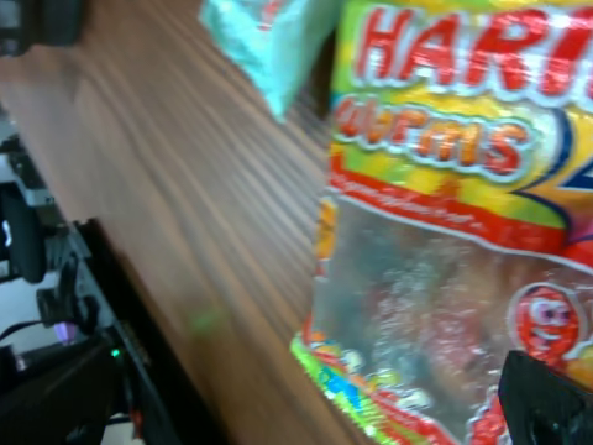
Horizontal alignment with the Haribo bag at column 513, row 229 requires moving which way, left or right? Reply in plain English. To center on the Haribo bag at column 513, row 229, the arm must translate right.
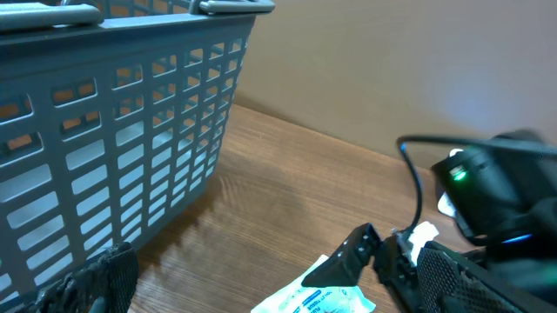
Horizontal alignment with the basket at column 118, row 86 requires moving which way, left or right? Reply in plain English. To center on the basket at column 118, row 86, the arm must translate left.
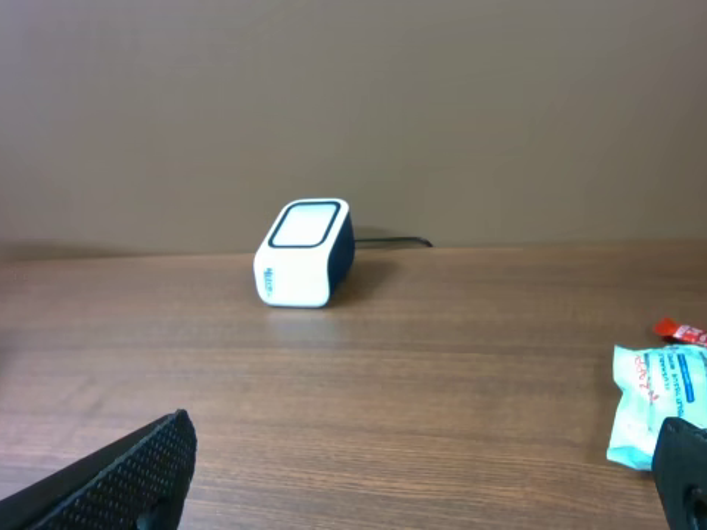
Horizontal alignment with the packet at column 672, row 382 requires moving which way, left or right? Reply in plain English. To center on the packet at column 672, row 382, the arm must translate right.
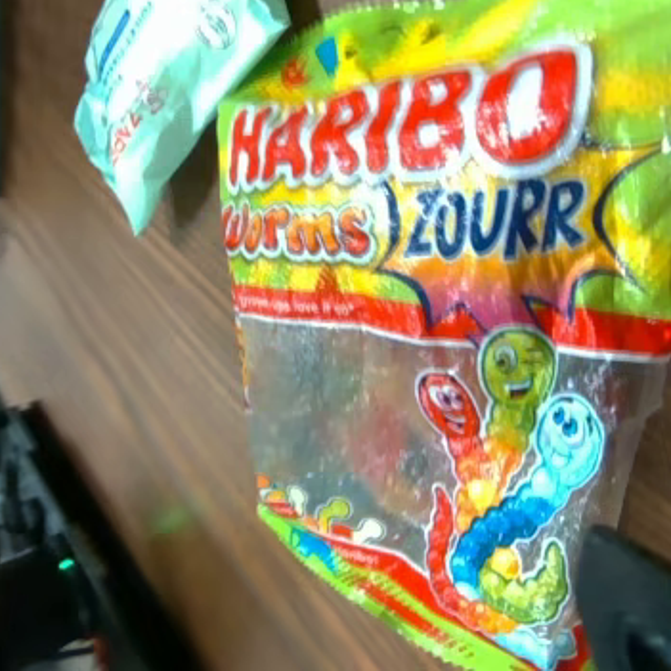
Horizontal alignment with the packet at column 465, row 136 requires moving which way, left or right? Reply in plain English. To center on the packet at column 465, row 136, the arm must translate right.
